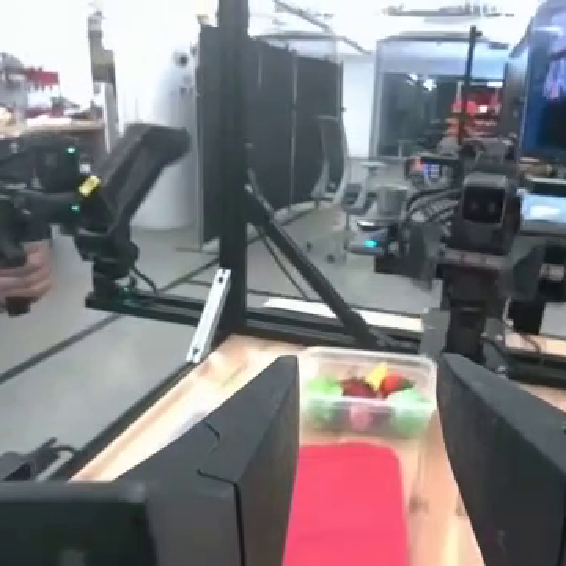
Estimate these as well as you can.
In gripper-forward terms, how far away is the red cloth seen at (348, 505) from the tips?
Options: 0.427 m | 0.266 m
0.266 m
